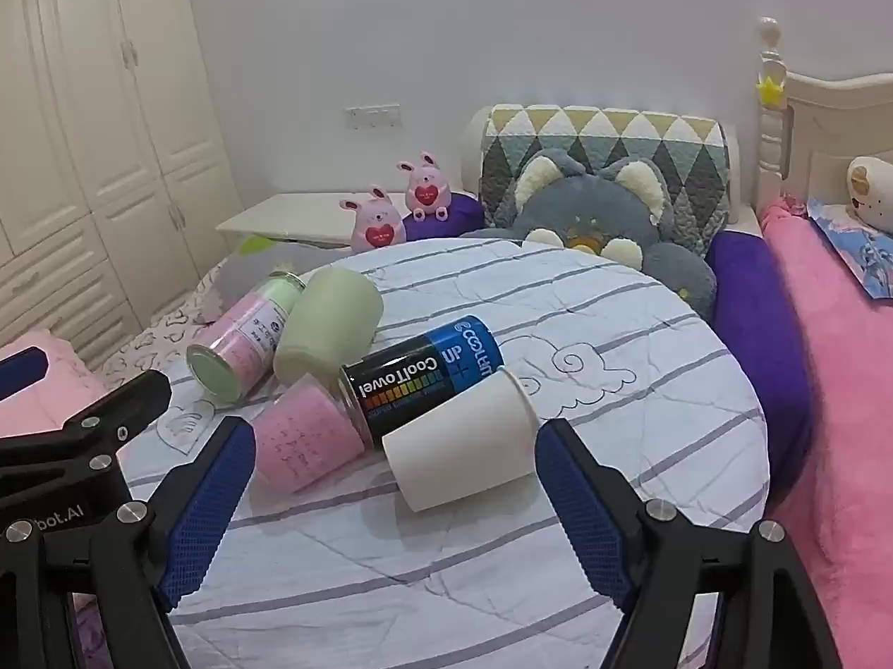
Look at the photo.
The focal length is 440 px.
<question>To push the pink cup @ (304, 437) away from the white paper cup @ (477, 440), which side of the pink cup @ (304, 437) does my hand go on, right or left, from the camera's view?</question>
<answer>Right</answer>
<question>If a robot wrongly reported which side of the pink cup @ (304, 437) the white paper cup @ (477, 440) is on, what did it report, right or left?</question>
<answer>Left</answer>
